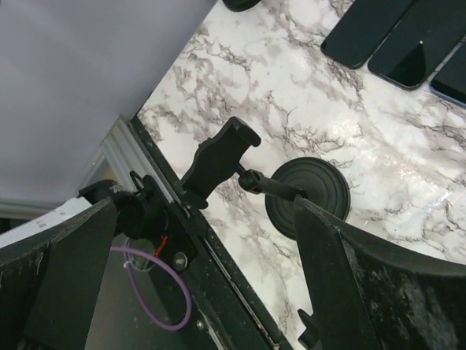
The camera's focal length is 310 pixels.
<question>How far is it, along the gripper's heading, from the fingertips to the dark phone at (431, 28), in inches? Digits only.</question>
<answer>10.6</answer>
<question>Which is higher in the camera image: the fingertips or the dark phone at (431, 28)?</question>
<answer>the dark phone at (431, 28)</answer>
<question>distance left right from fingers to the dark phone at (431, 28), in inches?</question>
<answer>right 10.3</answer>
